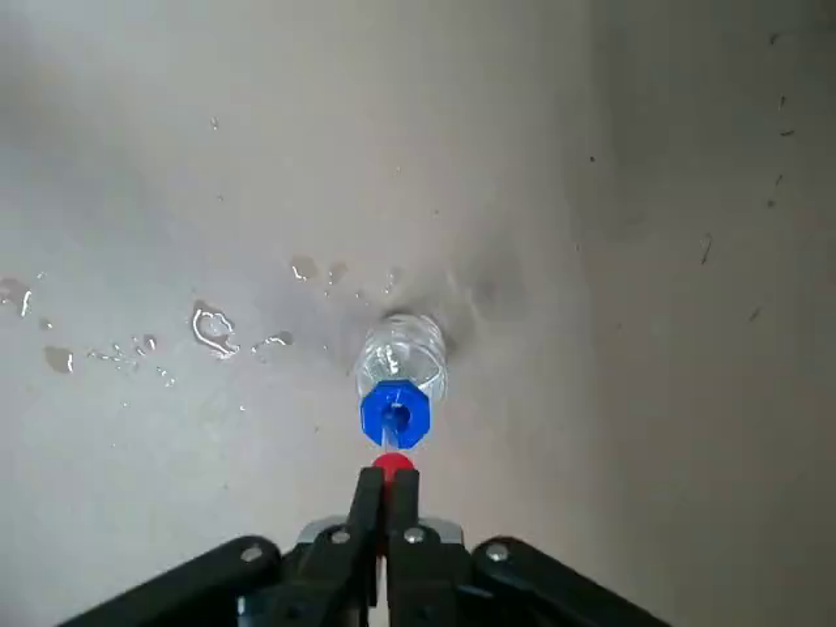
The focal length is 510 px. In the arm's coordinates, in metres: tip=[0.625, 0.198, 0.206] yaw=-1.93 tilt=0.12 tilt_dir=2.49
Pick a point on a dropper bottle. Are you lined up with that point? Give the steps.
Dropper bottle: at (399, 374)
Going straight down, the gripper lands at: (412, 363)
Offset right in the image ≈ -0.007 m
Offset up in the image ≈ -0.005 m
Image right, in the arm's axes = (cos(yaw), sin(yaw)) = (cos(-1.93), sin(-1.93)) = (-0.352, -0.936)
Image up, in the arm's axes = (-sin(yaw), cos(yaw)) = (0.936, -0.352)
Move = offset right * image right + offset up * image up = -0.007 * (-0.352, -0.936) + (-0.005) * (0.936, -0.352) = (-0.002, 0.008) m
Target = tip + move = (0.625, 0.198) + (-0.002, 0.008) = (0.623, 0.206) m
Length of the move = sqrt((-0.002)^2 + 0.008^2) = 0.008 m
Lined up (within 0.02 m)? 0.008 < 0.02, so yes
